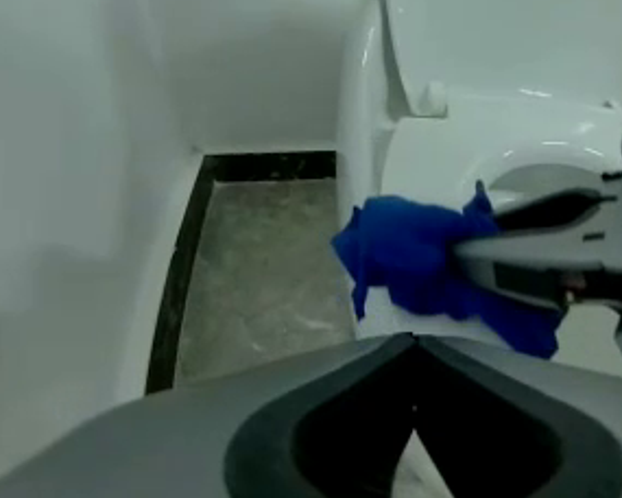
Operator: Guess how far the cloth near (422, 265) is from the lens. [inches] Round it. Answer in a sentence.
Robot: The distance between the lens and the cloth near (422, 265) is 7 in.
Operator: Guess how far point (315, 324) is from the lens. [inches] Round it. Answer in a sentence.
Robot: The distance between the lens and point (315, 324) is 26 in.
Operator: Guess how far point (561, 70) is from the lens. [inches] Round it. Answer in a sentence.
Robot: The distance between the lens and point (561, 70) is 10 in.
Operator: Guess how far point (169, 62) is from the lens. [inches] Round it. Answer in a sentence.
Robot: The distance between the lens and point (169, 62) is 24 in.
